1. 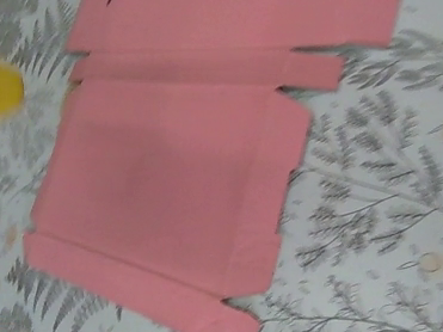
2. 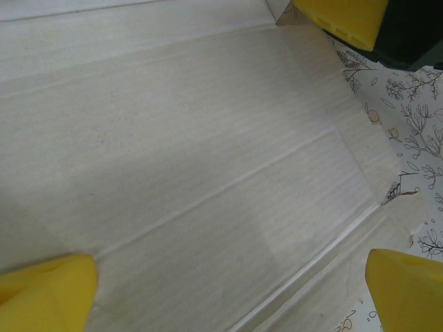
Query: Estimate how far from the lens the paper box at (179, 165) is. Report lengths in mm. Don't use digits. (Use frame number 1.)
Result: three hundred twenty-one millimetres
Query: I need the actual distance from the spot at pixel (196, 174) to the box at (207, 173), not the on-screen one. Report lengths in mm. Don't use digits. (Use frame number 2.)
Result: six millimetres
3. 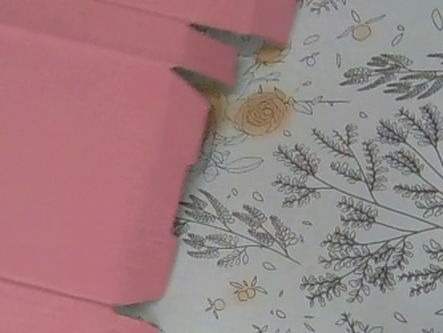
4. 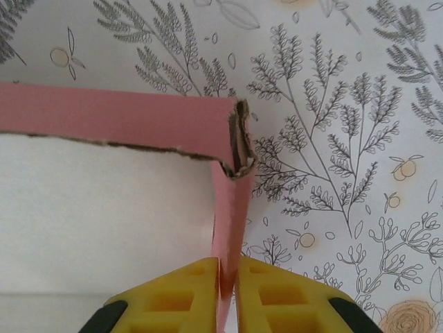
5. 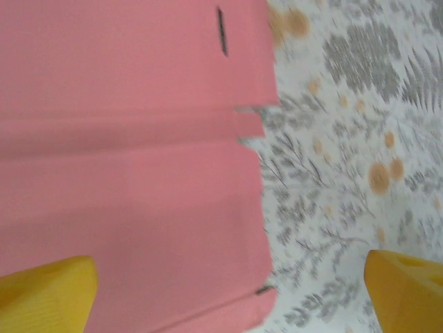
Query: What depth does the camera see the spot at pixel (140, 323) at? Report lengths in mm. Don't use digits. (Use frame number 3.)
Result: two hundred fifty-four millimetres
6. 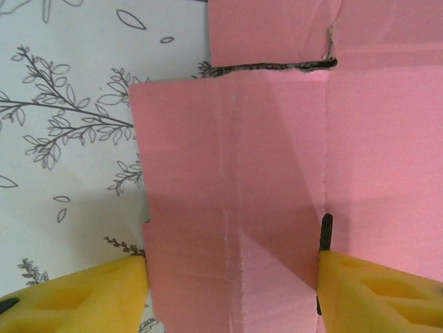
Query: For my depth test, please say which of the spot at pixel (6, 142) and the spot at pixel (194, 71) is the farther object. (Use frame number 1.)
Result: the spot at pixel (6, 142)
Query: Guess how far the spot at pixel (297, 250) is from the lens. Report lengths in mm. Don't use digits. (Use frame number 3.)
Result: two hundred fifty-one millimetres
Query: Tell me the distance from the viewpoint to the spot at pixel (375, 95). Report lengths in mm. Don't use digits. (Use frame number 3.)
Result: two hundred seventy millimetres
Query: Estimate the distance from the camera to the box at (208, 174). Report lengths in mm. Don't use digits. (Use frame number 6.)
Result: seventy-six millimetres
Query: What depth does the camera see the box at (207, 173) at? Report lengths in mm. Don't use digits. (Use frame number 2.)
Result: one hundred twenty-five millimetres
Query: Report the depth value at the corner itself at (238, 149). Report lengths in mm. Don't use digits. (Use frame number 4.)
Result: fifty-six millimetres
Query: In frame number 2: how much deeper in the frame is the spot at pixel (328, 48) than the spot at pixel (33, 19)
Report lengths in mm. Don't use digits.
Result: sixty-nine millimetres
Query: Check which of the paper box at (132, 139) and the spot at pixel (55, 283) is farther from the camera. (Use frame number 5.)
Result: the paper box at (132, 139)
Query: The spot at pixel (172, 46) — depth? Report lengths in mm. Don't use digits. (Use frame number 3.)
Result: two hundred seventy-seven millimetres
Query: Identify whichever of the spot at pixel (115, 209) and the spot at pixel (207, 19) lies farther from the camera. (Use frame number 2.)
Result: the spot at pixel (207, 19)
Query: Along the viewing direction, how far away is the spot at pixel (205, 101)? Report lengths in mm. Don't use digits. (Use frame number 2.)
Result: one hundred thirty-five millimetres
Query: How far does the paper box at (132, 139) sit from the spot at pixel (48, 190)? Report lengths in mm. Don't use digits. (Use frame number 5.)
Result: sixty-one millimetres
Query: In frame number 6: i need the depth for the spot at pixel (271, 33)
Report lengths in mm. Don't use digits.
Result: seventy-six millimetres
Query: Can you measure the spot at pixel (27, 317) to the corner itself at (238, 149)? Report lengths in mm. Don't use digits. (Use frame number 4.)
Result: one hundred sixty-nine millimetres
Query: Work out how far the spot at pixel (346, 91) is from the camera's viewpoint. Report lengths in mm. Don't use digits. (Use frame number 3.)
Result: two hundred seventy-seven millimetres
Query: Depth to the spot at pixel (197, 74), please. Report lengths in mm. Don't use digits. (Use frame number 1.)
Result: three hundred thirty-eight millimetres
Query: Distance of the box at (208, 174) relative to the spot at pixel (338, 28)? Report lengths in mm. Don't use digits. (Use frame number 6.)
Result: fifty-five millimetres
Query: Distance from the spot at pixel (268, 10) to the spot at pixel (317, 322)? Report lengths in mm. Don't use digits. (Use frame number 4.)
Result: one hundred twenty-eight millimetres
